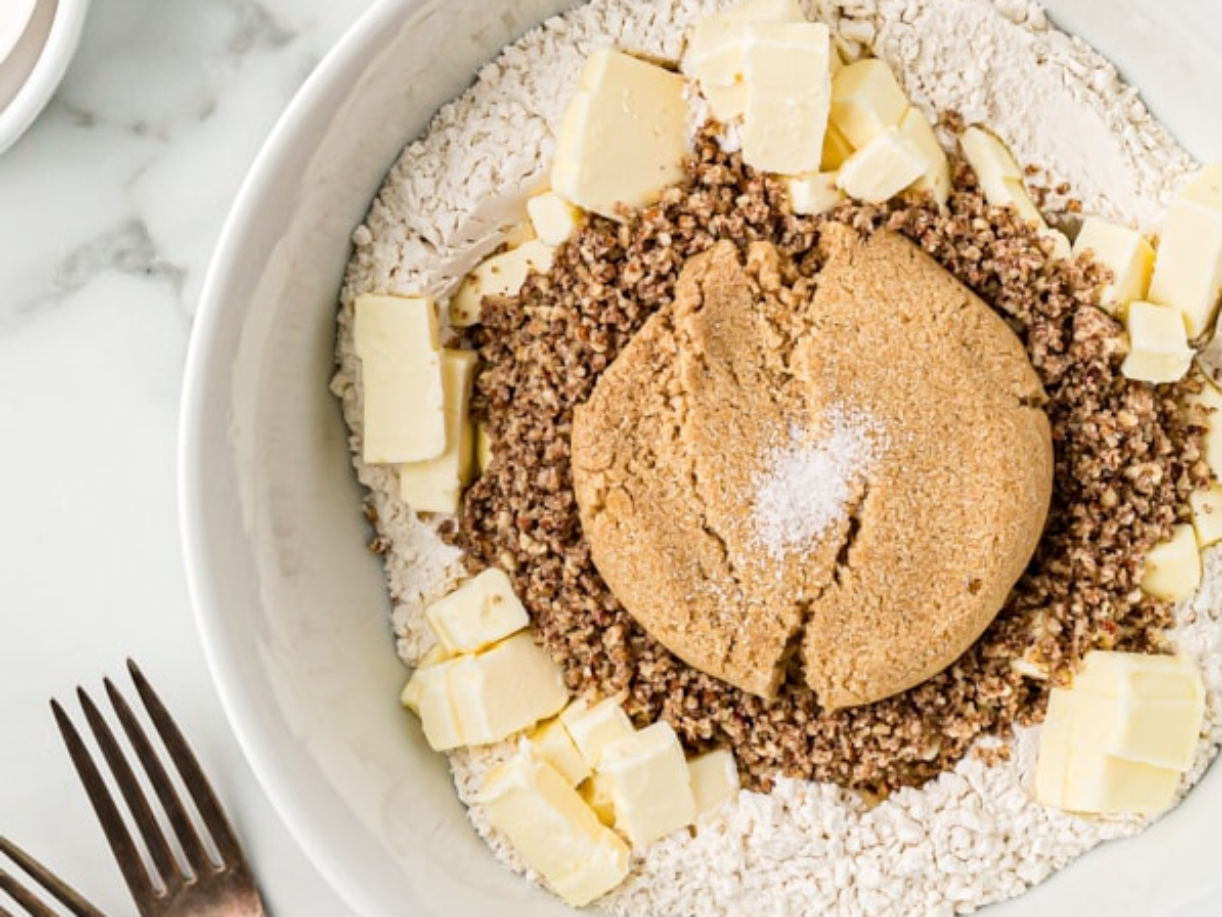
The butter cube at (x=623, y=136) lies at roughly 56.6 centimetres from the camera.
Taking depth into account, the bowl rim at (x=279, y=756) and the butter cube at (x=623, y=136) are 14.3 centimetres apart.
